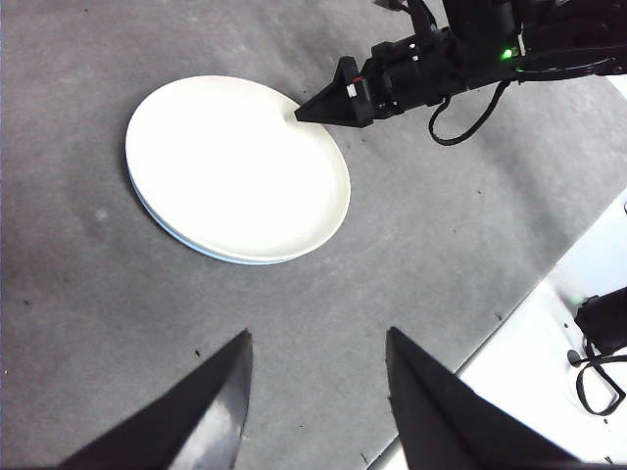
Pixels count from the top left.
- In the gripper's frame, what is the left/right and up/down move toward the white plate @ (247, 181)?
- left by 0.070m, down by 0.028m
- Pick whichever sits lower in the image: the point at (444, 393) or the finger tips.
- the point at (444, 393)
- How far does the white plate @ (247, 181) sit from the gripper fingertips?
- 0.313m
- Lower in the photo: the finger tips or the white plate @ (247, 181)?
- the finger tips
